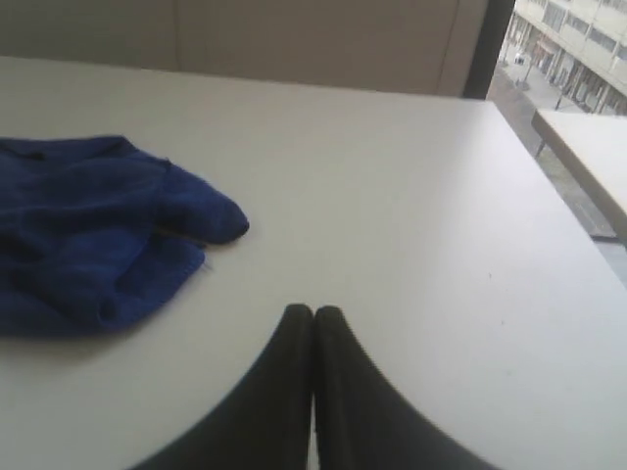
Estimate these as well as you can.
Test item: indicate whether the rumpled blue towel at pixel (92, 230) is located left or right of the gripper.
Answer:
left
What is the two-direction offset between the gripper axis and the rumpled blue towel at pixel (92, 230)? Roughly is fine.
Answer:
Shift 7 inches to the left and 3 inches down.
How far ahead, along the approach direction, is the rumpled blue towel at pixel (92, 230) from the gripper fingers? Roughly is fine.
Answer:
Estimated 10 inches.
